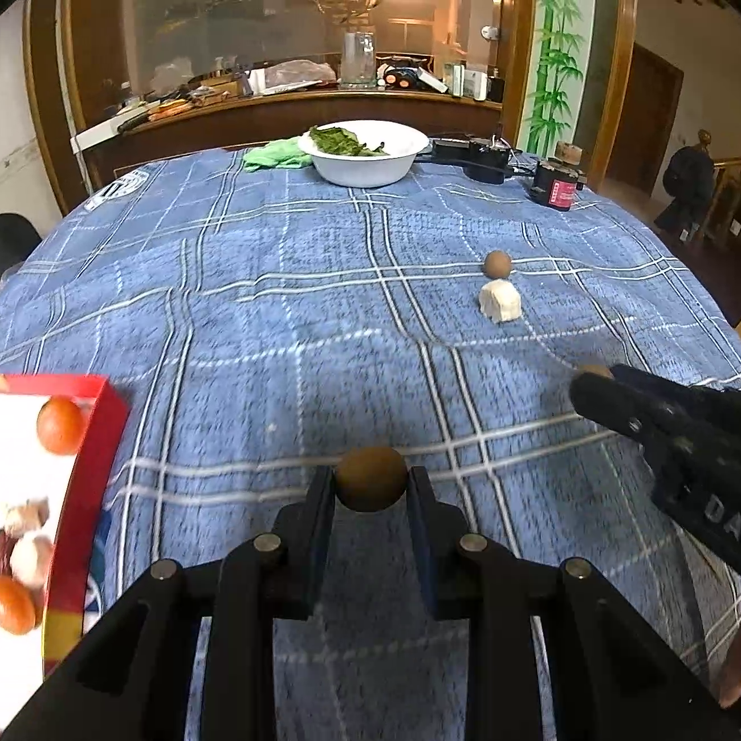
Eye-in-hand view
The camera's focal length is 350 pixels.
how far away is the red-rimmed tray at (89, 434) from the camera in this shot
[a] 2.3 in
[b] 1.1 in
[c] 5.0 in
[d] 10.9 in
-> [c]
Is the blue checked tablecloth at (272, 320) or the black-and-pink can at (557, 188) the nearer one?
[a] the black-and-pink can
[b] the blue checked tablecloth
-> [b]
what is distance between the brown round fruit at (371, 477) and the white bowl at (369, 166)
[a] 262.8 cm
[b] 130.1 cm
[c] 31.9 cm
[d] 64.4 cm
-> [c]
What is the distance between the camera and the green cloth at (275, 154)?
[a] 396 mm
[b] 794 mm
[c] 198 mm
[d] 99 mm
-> [a]
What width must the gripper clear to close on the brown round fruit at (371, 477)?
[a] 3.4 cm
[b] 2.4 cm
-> [b]
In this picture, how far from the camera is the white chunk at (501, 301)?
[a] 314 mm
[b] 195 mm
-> [b]
